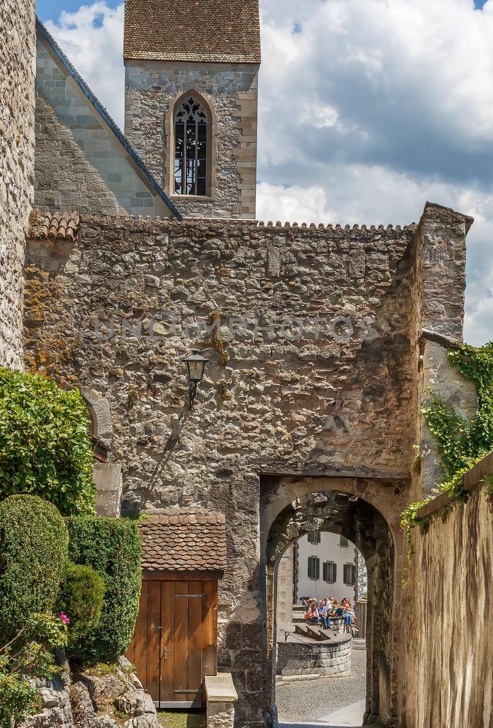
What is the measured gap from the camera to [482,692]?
6.03 meters

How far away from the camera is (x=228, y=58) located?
99.9ft

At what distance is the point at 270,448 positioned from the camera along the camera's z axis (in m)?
14.3

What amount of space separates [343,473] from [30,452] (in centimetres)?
659

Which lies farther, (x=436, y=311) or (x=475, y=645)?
(x=436, y=311)

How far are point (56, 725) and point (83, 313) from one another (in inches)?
291

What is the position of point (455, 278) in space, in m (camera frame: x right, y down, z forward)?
(2.53, -1.04, 13.67)

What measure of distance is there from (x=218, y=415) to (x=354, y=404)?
5.66 ft

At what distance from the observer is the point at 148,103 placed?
100 feet

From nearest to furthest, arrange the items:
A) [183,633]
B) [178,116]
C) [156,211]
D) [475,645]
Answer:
[475,645] < [183,633] < [156,211] < [178,116]

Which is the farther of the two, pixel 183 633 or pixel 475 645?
pixel 183 633

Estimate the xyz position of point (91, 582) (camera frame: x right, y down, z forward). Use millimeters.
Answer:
(-1140, 1603, 8328)

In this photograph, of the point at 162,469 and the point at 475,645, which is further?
the point at 162,469

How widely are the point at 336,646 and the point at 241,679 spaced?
15392 millimetres

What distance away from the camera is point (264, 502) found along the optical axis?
48.1 feet

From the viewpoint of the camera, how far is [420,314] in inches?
540

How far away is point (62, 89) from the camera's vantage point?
1544 cm

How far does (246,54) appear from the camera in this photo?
99.8 feet

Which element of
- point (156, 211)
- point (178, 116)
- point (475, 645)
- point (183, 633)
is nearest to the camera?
point (475, 645)

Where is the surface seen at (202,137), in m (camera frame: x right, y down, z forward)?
(-1.20, -6.12, 30.36)

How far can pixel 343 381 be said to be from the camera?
14.3 m

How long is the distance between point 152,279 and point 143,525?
10.1 feet

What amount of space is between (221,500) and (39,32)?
22.1ft
